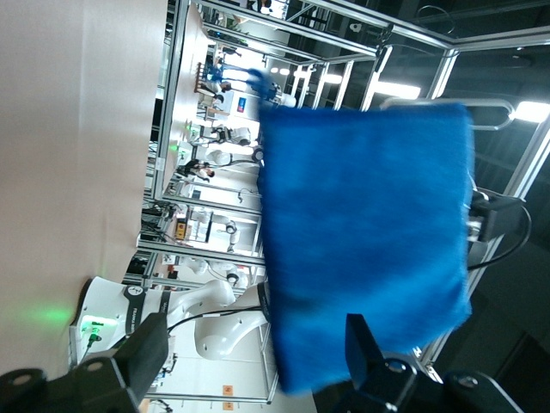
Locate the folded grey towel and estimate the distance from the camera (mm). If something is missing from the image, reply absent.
absent
